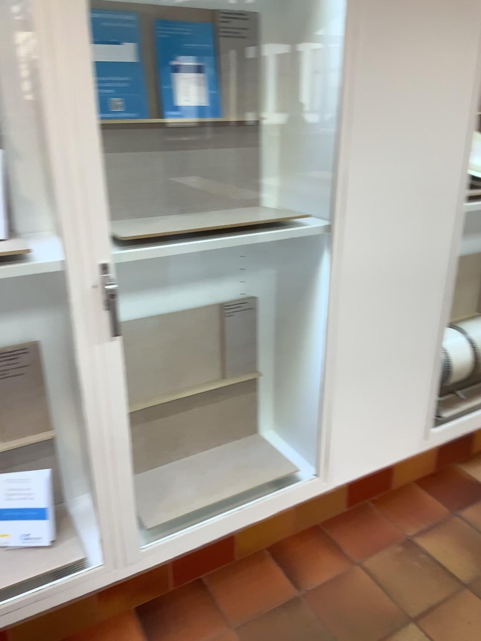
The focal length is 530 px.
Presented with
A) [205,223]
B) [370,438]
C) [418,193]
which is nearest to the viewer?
[205,223]

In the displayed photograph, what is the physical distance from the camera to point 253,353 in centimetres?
216

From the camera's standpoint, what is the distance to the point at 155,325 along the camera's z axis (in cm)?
188

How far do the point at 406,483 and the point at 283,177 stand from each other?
4.48 ft

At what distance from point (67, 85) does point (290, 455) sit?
4.92ft

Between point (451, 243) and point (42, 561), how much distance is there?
1.73m

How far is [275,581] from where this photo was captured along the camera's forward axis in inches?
70.3

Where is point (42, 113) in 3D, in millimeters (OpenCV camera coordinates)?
(-434, -442, 1172)

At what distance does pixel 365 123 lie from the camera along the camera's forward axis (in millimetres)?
1645

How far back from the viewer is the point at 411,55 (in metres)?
1.61

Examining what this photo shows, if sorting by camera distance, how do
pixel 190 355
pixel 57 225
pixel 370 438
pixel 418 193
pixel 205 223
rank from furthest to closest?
pixel 370 438
pixel 190 355
pixel 418 193
pixel 205 223
pixel 57 225

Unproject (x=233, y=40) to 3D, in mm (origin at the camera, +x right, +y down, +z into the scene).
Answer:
(-20, -859, 1671)

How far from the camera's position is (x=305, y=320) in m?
2.03

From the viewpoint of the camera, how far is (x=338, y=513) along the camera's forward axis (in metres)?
2.08

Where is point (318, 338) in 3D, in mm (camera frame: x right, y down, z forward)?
(275, 86, 1858)

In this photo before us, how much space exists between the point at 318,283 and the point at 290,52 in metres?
0.76

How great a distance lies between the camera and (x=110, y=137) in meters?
1.59

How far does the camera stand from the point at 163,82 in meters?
1.61

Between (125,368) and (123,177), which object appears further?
(125,368)

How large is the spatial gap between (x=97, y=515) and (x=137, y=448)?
0.31m

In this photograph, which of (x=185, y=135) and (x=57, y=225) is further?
(x=185, y=135)

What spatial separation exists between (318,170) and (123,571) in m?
1.45

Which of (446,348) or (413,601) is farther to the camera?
(446,348)
